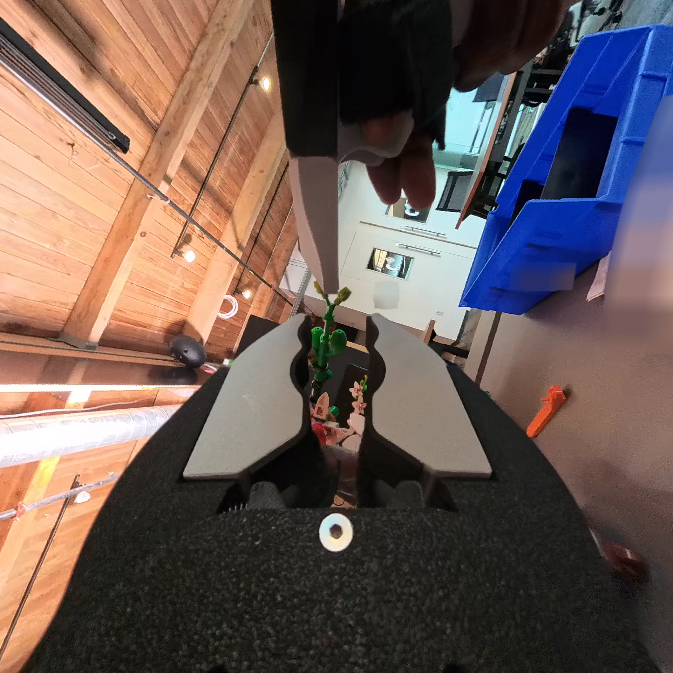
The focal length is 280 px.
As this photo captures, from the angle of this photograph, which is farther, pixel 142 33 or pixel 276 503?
pixel 142 33

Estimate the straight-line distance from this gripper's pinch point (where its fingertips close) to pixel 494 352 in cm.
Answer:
54.1

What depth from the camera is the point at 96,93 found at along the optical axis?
6.659 feet

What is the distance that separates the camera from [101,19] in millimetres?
1927

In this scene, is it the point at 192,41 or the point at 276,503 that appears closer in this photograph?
the point at 276,503

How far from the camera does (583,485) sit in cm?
23.4

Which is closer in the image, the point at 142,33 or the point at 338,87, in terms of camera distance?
the point at 338,87

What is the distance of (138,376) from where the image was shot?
2029mm

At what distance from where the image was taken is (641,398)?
8.20 inches

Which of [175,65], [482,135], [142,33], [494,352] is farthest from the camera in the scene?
[482,135]

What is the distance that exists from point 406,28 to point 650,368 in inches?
10.76

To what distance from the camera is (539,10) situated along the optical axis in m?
0.088

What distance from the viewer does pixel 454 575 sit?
0.145 ft

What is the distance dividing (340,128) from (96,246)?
3.078 meters

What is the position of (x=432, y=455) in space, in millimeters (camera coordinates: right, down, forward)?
(23, 28, 66)

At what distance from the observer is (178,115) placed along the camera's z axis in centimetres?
248.7

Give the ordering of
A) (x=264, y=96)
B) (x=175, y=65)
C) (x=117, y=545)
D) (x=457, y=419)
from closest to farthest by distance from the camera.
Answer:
(x=117, y=545) < (x=457, y=419) < (x=175, y=65) < (x=264, y=96)

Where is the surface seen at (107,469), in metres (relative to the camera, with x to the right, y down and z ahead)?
(-2.487, 1.443, 3.071)

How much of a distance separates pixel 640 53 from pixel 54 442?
2657mm

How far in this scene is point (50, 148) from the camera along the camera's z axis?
188.5 centimetres

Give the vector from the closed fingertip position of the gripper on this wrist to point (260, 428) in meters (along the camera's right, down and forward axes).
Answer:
(-0.020, 0.033, -0.071)

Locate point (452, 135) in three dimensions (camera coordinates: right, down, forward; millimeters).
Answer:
(2002, -3480, 4879)

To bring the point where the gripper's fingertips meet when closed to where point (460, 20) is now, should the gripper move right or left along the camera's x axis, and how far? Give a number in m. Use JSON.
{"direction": "right", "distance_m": 0.040}

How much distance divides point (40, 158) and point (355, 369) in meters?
2.688

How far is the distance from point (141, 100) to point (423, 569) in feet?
11.150

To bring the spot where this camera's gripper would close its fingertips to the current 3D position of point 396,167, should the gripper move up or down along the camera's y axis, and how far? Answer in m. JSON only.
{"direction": "up", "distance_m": 0.070}

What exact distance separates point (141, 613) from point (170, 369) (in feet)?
9.955
